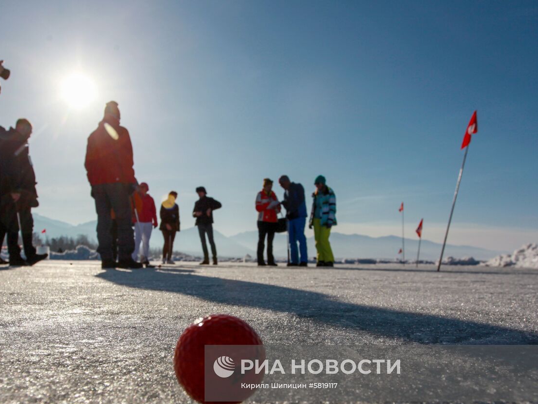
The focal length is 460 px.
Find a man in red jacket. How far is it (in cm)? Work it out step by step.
Location: (111, 186)
Endpoints: (107, 103), (118, 266)
Span in pixels = √((118 - 107)² + (266 - 103)²) = 163 px
Real span ≈ 150.9 cm
Depth = focal length · real span / span in pixels = 460 · 150.9 / 163 = 425.9 cm
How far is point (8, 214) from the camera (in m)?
4.689
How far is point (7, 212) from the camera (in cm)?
468.3
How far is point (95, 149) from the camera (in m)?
4.228
